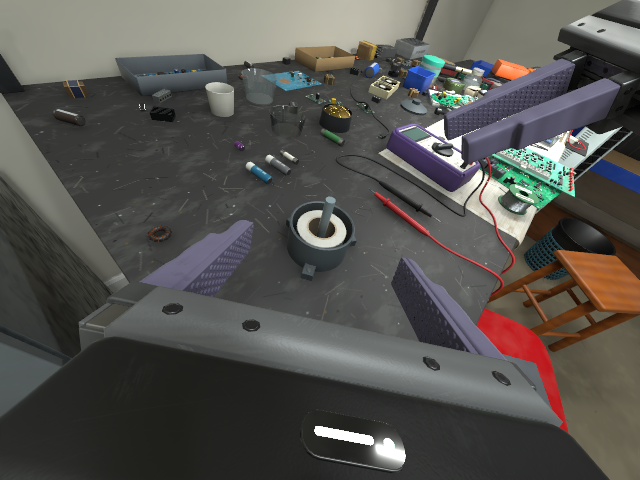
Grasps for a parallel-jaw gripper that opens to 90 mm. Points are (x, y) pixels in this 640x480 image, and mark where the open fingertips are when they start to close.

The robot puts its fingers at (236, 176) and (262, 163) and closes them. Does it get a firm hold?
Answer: Yes

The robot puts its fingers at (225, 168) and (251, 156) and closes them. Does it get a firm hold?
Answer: No

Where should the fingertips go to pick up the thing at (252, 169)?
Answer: [[249, 182], [266, 168]]

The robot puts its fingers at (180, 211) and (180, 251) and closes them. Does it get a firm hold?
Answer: No

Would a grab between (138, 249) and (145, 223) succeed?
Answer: No

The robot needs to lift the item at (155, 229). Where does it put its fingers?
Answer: [[150, 250], [168, 220]]

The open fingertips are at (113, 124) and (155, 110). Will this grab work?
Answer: No

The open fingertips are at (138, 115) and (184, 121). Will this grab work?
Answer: Yes

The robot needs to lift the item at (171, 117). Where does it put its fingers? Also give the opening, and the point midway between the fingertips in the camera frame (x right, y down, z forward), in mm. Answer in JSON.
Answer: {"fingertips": [[143, 123], [180, 109]], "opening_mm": 81, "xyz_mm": [-290, -229, 456]}

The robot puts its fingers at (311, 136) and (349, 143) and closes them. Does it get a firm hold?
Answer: No

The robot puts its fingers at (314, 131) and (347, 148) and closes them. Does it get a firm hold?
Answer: Yes

